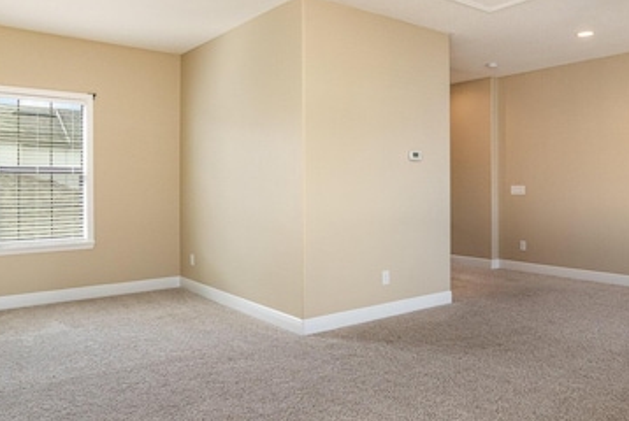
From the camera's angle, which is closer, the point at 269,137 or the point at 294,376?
the point at 294,376

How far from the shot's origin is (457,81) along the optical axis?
7.28m

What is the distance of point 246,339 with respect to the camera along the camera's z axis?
410cm

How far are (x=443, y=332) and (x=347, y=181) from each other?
1456 mm

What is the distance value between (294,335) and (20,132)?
3.49m

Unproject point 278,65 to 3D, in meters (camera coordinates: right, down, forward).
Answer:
(-0.29, -1.23, 4.39)

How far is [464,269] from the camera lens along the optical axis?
695cm

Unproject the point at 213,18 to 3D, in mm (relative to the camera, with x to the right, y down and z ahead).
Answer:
(-890, -1739, 4724)

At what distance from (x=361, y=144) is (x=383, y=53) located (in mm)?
862

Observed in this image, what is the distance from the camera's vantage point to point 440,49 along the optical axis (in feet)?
16.1

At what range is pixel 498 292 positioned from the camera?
216 inches

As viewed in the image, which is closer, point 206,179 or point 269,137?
point 269,137

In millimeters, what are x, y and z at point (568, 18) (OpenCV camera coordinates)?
(2283, -1727, 4355)

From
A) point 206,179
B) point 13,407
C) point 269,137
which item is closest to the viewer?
point 13,407

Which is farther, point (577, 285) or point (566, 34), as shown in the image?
point (577, 285)

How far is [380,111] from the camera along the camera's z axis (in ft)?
14.8

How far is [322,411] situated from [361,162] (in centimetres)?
224

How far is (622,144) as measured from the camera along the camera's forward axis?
560cm

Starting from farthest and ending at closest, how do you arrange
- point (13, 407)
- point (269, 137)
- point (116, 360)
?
1. point (269, 137)
2. point (116, 360)
3. point (13, 407)

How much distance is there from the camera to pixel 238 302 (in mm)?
5047

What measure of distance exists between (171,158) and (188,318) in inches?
84.2

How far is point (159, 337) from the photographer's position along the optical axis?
423 centimetres

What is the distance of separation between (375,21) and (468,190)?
354 centimetres
